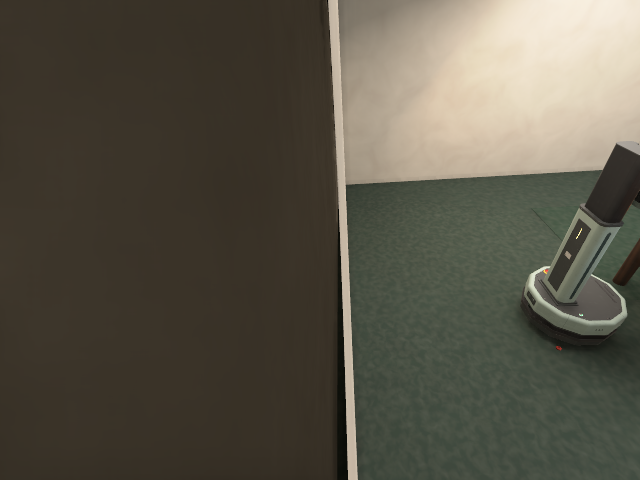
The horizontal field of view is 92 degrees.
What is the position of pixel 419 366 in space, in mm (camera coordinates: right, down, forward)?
(626, 796, 1935)

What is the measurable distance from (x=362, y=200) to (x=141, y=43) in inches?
138.96

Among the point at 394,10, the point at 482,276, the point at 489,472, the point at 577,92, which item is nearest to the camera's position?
the point at 489,472

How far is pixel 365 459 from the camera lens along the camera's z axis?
1567 millimetres

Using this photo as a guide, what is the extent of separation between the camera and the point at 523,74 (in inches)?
123.20

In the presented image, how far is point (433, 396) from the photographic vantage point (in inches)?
70.22

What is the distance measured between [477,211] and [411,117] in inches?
49.50

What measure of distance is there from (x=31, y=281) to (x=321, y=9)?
7.403 feet

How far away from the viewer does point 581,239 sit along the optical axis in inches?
66.93

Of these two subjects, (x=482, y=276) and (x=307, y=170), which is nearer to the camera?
(x=307, y=170)

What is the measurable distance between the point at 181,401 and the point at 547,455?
2038 mm

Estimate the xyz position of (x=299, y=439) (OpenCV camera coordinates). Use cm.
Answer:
(-3.7, 35.6, 54.9)

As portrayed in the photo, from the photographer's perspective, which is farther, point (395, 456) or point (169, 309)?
point (395, 456)

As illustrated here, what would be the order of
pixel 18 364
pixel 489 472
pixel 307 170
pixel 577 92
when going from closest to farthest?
pixel 18 364, pixel 307 170, pixel 489 472, pixel 577 92

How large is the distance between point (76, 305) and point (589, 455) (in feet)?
7.29

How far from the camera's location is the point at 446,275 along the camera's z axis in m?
2.54

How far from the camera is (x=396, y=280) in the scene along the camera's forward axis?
2543mm

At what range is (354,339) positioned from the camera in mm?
2132

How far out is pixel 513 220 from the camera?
305.3cm

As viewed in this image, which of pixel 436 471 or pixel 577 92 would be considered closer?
pixel 436 471

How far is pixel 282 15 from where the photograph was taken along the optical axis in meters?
0.56

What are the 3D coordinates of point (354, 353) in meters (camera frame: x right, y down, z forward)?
(0.229, 0.755, 2.047)

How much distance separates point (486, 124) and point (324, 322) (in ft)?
10.96
